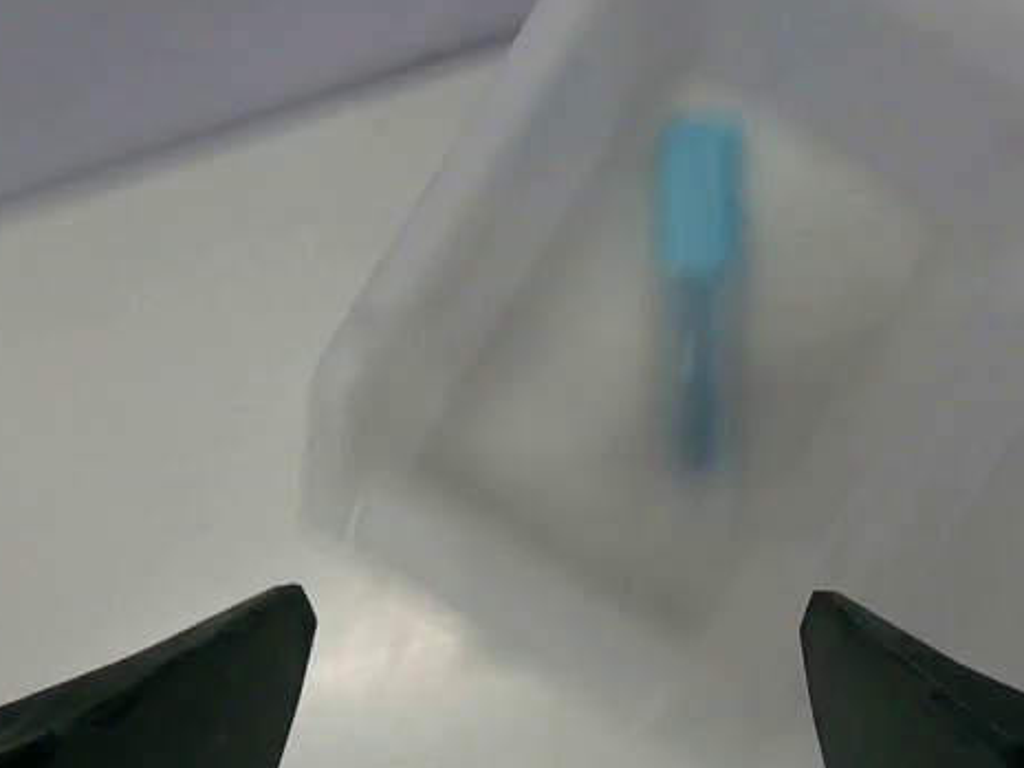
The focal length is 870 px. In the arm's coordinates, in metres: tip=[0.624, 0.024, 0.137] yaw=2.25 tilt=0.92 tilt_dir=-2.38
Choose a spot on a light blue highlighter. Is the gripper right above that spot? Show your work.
Light blue highlighter: at (701, 148)
Spot straight below the gripper: (602, 583)
Offset right in the picture ~ 0.028 m
Offset up in the picture ~ 0.125 m
Picture right, in the arm's axes = (cos(yaw), sin(yaw)) = (cos(2.25), sin(2.25)) = (-0.628, 0.778)
Picture up, in the arm's axes = (-sin(yaw), cos(yaw)) = (-0.778, -0.628)
Move = offset right * picture right + offset up * picture up = 0.028 * (-0.628, 0.778) + 0.125 * (-0.778, -0.628) = (-0.115, -0.057) m
Goal = tip + move = (0.624, 0.024) + (-0.115, -0.057) = (0.509, -0.033) m
Distance to move = sqrt((-0.115)**2 + (-0.057)**2) = 0.128 m
Lined up (within 0.02 m)? 0.128 >= 0.02, so no
